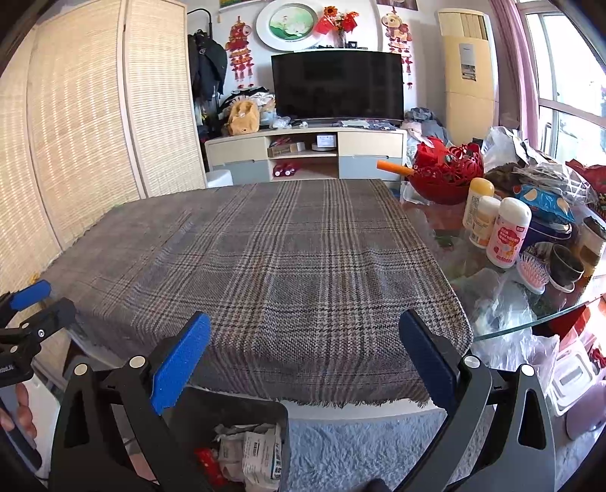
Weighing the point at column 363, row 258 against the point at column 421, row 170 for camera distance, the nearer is the point at column 363, row 258.
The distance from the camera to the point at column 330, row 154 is 155 centimetres.
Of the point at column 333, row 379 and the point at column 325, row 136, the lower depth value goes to the point at column 333, row 379.
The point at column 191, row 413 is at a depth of 28 centimetres.
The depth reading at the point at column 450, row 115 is 134 centimetres.
